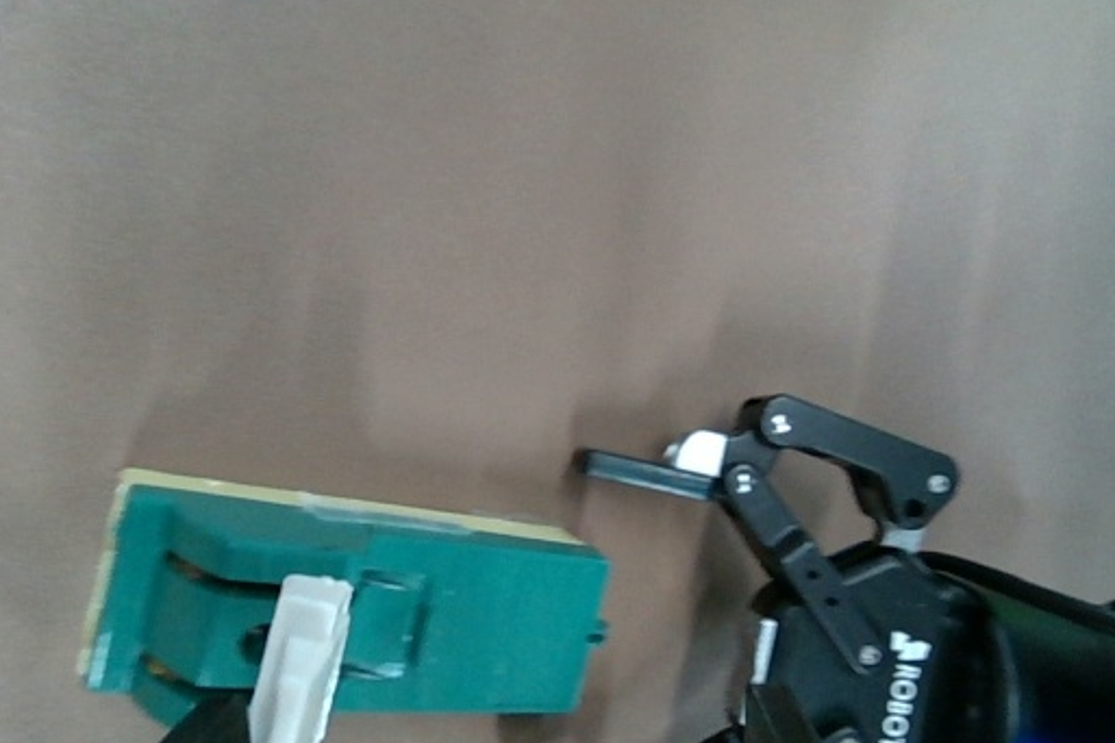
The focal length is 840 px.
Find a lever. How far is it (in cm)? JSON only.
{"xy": [301, 709], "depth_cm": 14.2}
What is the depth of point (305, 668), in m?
0.142
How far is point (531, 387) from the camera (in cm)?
24.0
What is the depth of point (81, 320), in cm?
18.6
